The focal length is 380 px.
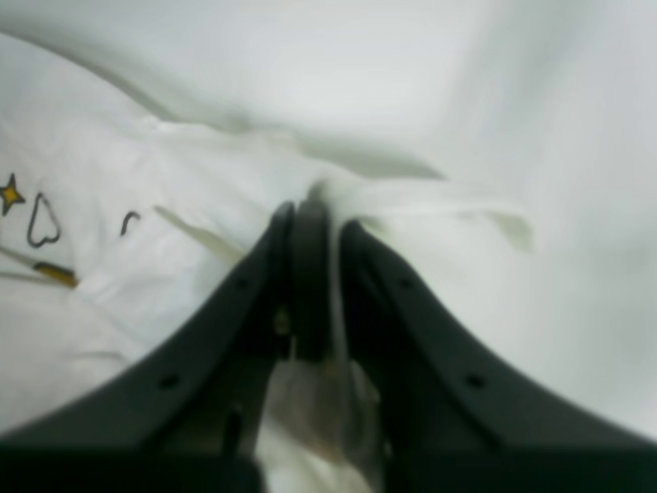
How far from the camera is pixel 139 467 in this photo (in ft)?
0.128

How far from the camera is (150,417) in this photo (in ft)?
0.162

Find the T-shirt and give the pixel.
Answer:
(91,322)

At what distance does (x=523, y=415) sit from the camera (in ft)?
0.168

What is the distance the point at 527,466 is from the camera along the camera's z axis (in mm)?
39
